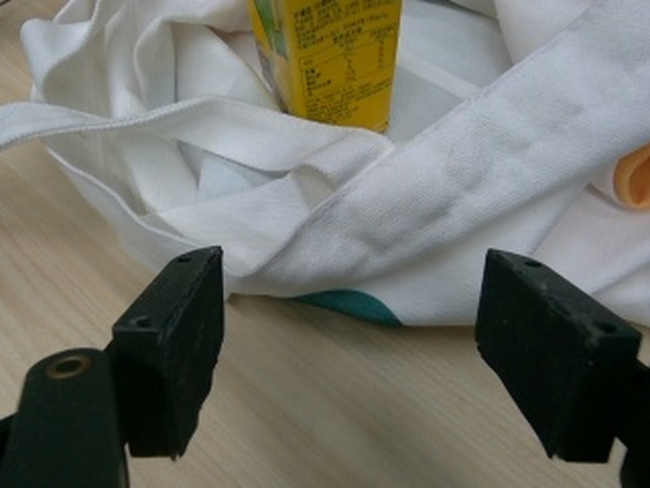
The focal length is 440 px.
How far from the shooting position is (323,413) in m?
0.151

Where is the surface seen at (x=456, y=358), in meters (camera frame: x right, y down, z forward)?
(0.047, 0.041, 0.160)

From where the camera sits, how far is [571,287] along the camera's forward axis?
8.1 centimetres

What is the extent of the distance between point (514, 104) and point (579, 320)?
0.087 metres

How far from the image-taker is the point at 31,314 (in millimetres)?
166

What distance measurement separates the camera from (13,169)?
19.6 cm

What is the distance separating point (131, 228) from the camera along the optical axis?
151 millimetres

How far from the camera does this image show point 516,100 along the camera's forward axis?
0.447 feet

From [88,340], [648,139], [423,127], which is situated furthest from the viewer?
[423,127]

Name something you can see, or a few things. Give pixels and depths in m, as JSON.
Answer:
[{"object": "carton", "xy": [336, 55], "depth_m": 0.156}]

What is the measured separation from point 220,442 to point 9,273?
0.364 ft

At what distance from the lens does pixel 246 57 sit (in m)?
0.232

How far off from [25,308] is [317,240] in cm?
12.1

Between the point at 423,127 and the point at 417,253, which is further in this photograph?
the point at 423,127

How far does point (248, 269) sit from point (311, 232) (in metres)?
0.023

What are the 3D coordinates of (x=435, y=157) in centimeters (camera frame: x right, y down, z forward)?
(3.4, -2.7, 13.7)

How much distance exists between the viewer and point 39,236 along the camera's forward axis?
0.181 meters

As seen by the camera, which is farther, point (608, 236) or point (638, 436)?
point (608, 236)
